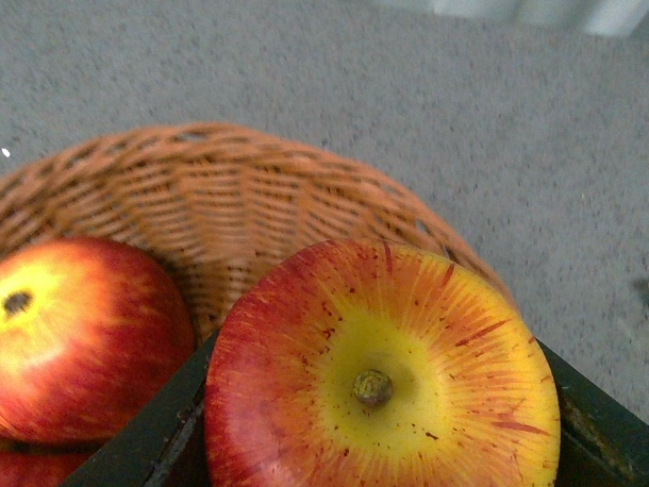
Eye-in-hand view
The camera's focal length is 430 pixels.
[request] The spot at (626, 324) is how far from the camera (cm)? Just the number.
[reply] 21.4
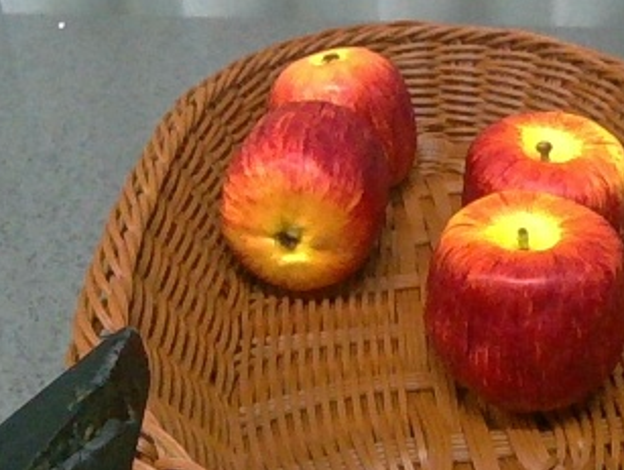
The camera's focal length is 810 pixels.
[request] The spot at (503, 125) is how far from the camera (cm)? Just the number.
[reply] 31.9
